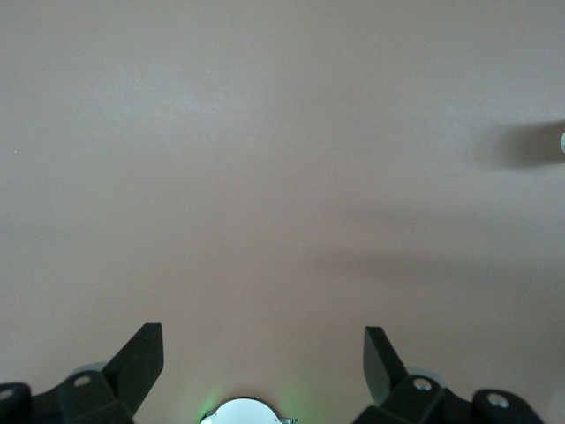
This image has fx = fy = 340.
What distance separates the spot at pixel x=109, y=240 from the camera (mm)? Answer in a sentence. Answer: Seen from the camera, the spot at pixel x=109, y=240 lies at a depth of 654 millimeters.
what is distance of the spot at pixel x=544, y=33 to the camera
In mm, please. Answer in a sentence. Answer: Relative to the camera, the spot at pixel x=544, y=33 sits at a depth of 572 millimeters.
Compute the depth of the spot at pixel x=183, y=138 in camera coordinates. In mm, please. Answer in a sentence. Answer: The z-distance from the camera to the spot at pixel x=183, y=138 is 615 millimeters.
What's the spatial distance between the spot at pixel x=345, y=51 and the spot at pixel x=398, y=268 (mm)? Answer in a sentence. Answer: Between the spot at pixel x=345, y=51 and the spot at pixel x=398, y=268, the distance is 405 millimeters.
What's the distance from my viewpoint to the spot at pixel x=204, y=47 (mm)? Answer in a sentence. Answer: The distance from the camera to the spot at pixel x=204, y=47 is 585 millimeters.
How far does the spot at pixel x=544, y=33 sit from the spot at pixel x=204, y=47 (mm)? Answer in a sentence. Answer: The direct distance between the spot at pixel x=204, y=47 and the spot at pixel x=544, y=33 works out to 575 millimeters.
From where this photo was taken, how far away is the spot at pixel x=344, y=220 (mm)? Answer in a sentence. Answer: From the look of it, the spot at pixel x=344, y=220 is 638 millimeters from the camera.
